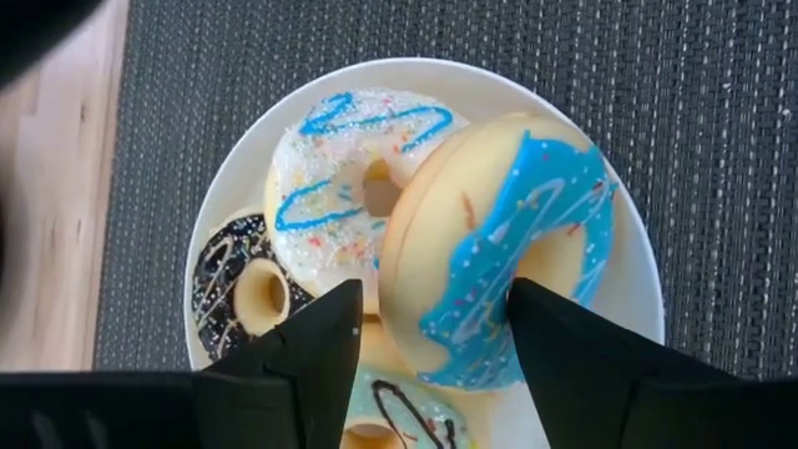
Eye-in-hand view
How far does the hand need to go straight ahead to be even with the brown-iced donut at (247, 294)? Reply in plain English.
Around 4.5 cm forward.

how much left or right till im lined up with the brown-iced donut at (247, 294)
Reply in plain English.
7.2 cm left.

